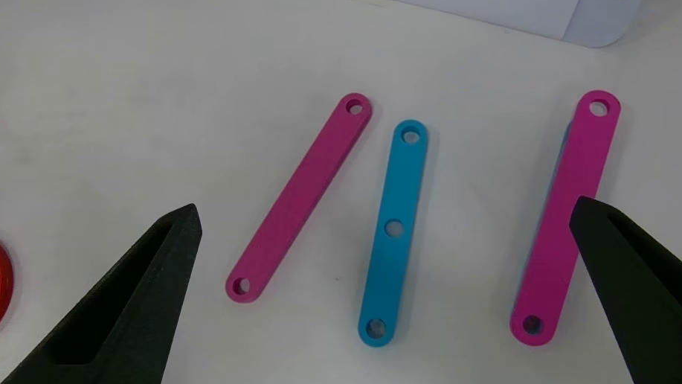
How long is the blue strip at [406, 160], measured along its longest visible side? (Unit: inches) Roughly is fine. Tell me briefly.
Best guess, 5in.
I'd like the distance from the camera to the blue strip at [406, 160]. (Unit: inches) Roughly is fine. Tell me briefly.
Maybe 10in.
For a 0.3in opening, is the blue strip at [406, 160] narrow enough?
Nope.
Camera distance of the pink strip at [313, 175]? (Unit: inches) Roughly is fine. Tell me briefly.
Estimated at 10in.
